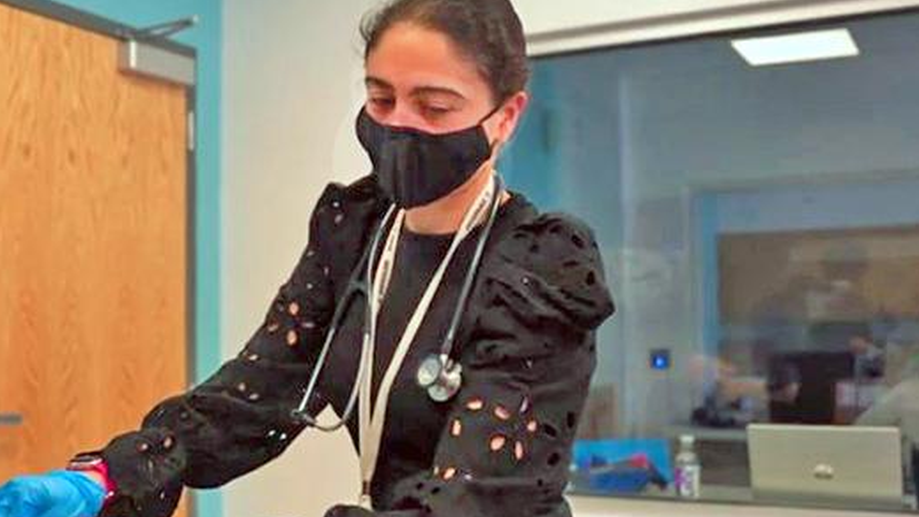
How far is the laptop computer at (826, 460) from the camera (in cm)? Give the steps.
Edge pixels: (748, 463), (905, 467)
Real size ≈ 36.4 cm
Apparent size = sqrt((905 - 748)^2 + (467 - 463)^2) = 157 px
Focal length ≈ 1250 px
Depth = focal length * real size / apparent size = 1250 * 36.4 / 157 = 289.8 cm
